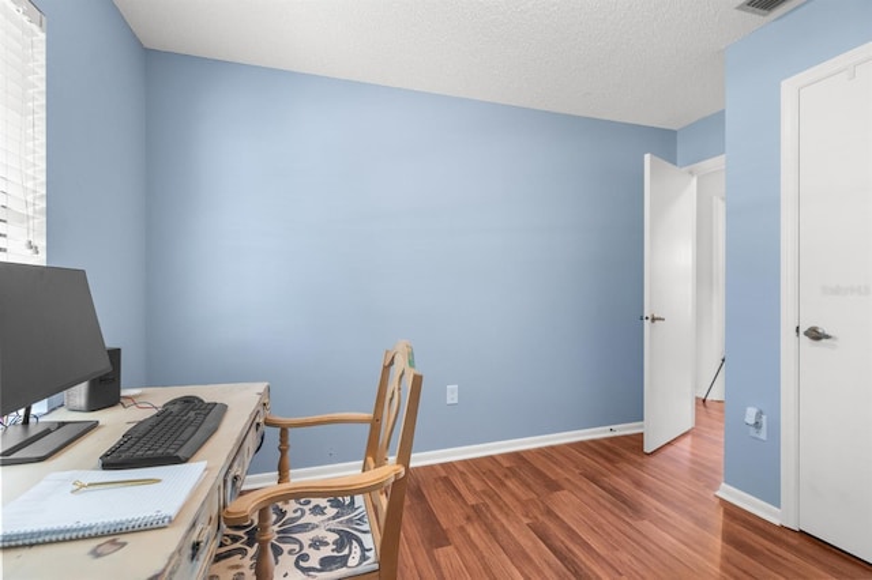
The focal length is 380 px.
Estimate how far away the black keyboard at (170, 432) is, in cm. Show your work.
Opposite edges: (111, 470), (214, 401)
True size across the line of sight ≈ 32.8 cm
Size in pixels = √((214 − 111)² + (470 − 401)²) = 124 px
Depth = focal length × true size ÷ size in pixels = 380 × 32.8 ÷ 124 = 100.5 cm
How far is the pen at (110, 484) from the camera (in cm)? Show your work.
Opposite edges: (72, 488), (161, 479)
True size across the line of sight ≈ 18.4 cm
Size in pixels = √((161 − 72)² + (488 − 479)²) = 89 px
Depth = focal length × true size ÷ size in pixels = 380 × 18.4 ÷ 89 = 78.6 cm
